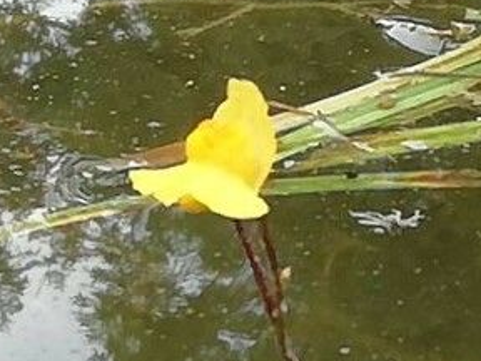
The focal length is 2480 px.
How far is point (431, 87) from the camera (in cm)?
41.9
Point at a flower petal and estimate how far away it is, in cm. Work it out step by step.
Location: (201, 189)
Edge pixels: (131, 174), (266, 203)
Span in pixels = sqrt((266 - 131)**2 + (203 - 174)**2) = 138 px
Real span ~ 1.9 cm
Distance from the camera = focal length * real span / span in pixels = 2480 * 1.9 / 138 = 34.1 cm
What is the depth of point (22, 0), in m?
0.472
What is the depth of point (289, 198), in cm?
40.4
